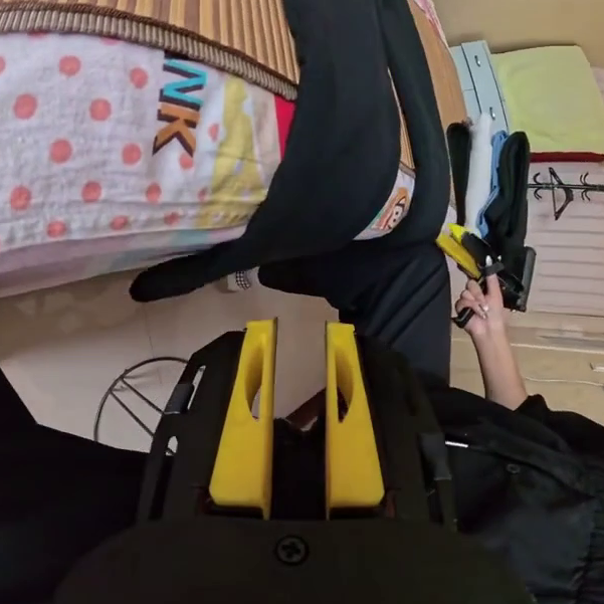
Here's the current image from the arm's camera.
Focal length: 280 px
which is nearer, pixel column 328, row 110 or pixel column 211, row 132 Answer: Of pixel column 328, row 110 and pixel column 211, row 132, the one in front from the camera's view is pixel column 211, row 132.
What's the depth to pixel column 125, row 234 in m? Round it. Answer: Pixel column 125, row 234 is at a depth of 0.18 m.
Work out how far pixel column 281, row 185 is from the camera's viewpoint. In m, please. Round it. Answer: The image puts pixel column 281, row 185 at a depth of 0.25 m.
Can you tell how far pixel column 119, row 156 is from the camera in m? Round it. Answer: The camera sees pixel column 119, row 156 at a depth of 0.14 m.
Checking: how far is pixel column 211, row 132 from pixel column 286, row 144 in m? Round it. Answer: Taking depth into account, pixel column 211, row 132 and pixel column 286, row 144 are 0.08 m apart.
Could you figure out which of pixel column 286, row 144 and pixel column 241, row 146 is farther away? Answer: Ranking pixel column 286, row 144 and pixel column 241, row 146 by depth, the farther comes out as pixel column 286, row 144.
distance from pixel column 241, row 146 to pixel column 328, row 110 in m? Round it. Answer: The segment joining pixel column 241, row 146 and pixel column 328, row 110 has a length of 0.10 m.
